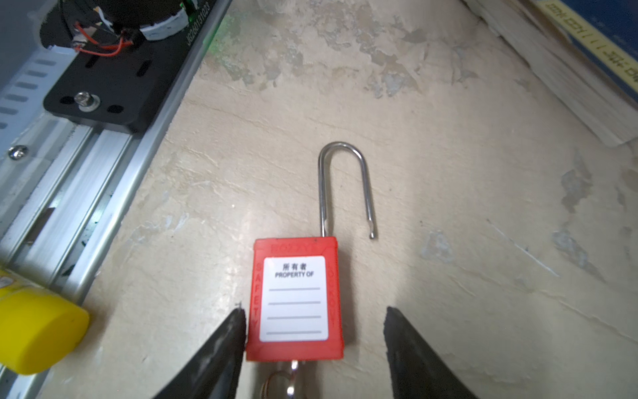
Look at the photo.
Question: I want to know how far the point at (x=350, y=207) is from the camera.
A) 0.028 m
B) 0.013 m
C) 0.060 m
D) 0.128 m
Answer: D

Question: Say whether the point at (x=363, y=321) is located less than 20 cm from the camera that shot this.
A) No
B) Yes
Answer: B

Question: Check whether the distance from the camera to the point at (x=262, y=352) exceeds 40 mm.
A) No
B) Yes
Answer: B

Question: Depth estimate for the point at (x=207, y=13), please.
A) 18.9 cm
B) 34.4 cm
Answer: A

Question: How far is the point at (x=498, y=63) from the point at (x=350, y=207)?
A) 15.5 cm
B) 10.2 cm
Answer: A

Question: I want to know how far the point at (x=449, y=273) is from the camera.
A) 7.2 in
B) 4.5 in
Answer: B

